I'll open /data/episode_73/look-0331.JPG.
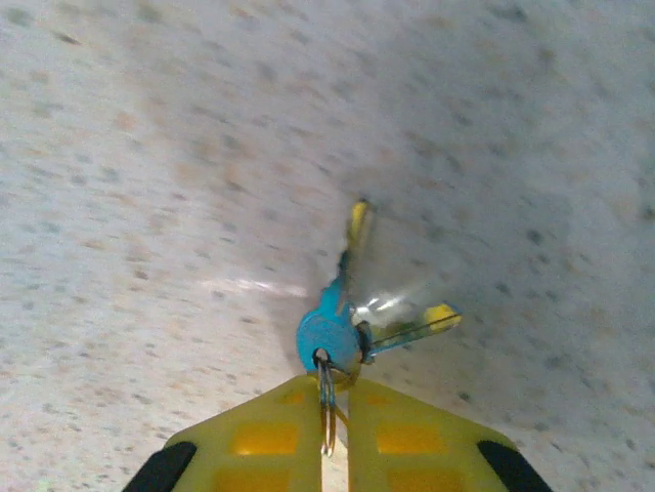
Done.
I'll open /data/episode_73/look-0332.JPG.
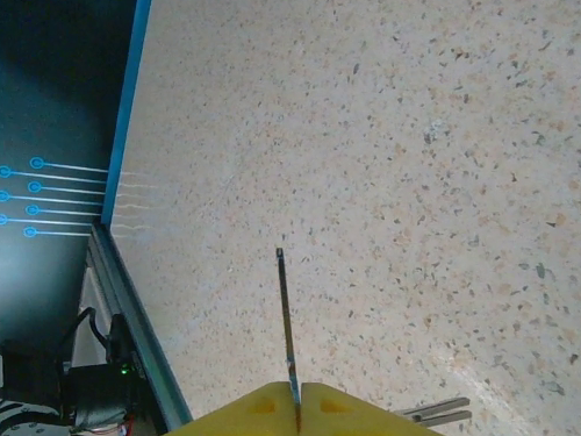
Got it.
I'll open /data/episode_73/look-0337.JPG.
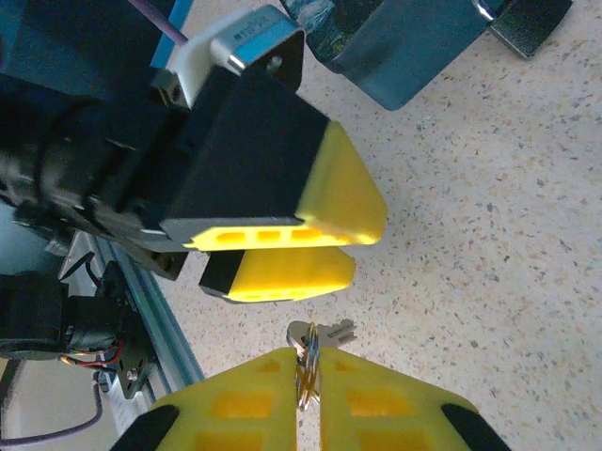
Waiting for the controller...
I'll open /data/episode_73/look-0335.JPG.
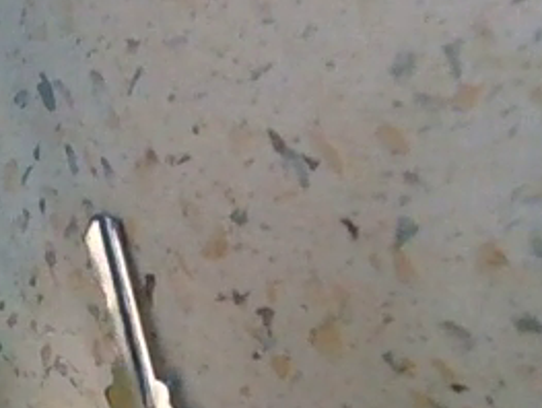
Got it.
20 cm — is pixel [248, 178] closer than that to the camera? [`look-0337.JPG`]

yes

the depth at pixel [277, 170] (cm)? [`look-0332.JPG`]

29.2 cm, roughly.

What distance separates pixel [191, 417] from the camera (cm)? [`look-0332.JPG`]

38.1 cm or so.

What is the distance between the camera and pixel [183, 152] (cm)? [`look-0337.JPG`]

It's about 11.2 cm away.

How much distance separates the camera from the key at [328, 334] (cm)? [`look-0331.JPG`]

8.8 cm from the camera.

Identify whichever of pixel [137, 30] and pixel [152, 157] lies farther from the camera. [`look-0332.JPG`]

The more distant is pixel [137, 30].

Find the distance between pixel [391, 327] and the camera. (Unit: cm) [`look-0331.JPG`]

The depth is 8.9 cm.

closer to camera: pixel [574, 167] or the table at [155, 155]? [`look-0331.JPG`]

Pixel [574, 167] is closer.

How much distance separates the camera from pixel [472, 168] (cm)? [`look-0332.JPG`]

Looks like 17.7 cm.

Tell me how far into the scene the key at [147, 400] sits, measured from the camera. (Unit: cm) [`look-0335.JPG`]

It's about 9.3 cm away.

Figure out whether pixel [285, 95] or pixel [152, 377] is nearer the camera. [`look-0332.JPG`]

Looks like pixel [285, 95].

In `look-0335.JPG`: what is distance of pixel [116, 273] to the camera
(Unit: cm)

Approximately 9.6 cm.

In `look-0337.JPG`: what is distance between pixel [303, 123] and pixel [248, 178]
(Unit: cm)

2.5 cm or so.

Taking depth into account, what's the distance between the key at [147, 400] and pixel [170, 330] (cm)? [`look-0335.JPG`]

Looks like 0.9 cm.

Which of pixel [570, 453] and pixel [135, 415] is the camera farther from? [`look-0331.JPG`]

It's pixel [135, 415].

